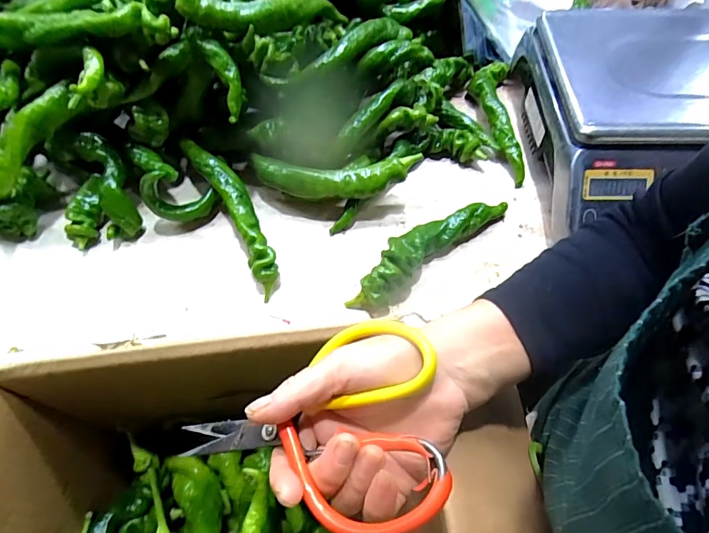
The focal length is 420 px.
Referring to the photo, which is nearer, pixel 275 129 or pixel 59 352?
pixel 59 352

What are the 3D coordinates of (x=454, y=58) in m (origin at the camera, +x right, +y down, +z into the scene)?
(0.140, -0.290, 0.594)

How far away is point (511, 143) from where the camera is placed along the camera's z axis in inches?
21.67

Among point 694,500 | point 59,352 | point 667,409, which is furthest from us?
point 59,352

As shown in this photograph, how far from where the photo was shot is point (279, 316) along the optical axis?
1.520 feet

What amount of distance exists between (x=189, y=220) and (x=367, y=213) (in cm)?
21.3

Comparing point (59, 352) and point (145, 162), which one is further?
point (145, 162)

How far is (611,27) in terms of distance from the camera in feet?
1.78

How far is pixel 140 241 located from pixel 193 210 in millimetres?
75

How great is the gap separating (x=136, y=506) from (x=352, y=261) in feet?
1.05

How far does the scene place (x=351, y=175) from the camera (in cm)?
48.7

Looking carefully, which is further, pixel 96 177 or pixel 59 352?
pixel 96 177

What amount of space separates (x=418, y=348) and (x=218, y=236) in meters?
0.35

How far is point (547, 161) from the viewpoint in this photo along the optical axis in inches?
20.45

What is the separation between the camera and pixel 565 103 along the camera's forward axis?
1.533 ft

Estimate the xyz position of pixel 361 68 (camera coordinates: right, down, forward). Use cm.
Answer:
(0.9, -23.1, 49.9)

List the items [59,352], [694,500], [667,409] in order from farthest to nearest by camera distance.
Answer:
[59,352] → [667,409] → [694,500]

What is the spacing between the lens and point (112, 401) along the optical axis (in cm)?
38.3

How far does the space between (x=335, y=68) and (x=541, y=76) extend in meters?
0.26

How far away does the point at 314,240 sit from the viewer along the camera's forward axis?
20.21 inches

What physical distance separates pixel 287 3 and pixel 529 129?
0.34m

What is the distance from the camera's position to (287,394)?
239 mm

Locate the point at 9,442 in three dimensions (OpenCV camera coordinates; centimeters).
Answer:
(-24.3, 12.4, 30.4)
